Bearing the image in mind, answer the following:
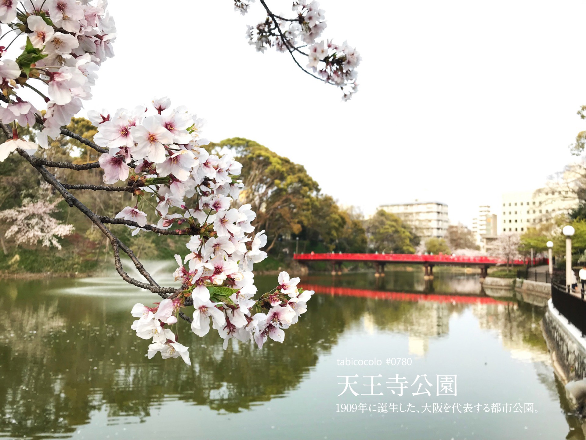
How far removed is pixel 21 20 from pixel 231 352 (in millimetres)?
7867

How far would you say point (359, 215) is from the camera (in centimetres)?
4228

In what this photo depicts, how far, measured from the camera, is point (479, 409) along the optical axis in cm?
579

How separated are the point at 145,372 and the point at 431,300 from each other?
12.9 metres

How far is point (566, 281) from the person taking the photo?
9695 millimetres

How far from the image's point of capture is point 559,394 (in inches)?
250

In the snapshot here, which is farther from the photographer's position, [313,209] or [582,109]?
[313,209]

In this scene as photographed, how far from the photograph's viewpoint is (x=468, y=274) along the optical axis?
3678 cm

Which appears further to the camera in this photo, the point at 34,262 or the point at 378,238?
the point at 378,238

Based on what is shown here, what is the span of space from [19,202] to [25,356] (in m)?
15.6

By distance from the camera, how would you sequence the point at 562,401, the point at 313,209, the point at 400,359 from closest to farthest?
the point at 562,401 < the point at 400,359 < the point at 313,209

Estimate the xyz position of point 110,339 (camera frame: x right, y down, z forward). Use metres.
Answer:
(-3.73, 2.46, 8.74)

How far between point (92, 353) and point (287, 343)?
3.78m

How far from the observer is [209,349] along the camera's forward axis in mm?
8430

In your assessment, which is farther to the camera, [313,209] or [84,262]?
[313,209]

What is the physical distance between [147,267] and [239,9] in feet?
70.7

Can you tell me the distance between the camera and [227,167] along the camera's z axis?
138 centimetres

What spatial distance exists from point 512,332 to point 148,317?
11.8 m

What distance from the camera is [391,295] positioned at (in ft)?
60.4

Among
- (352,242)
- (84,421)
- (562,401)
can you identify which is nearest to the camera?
(84,421)

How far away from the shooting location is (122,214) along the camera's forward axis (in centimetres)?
133

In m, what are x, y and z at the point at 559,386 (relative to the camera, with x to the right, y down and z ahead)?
(4.19, 2.62, 6.71)

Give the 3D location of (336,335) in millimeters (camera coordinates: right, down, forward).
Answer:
(1010, 2696, 9977)
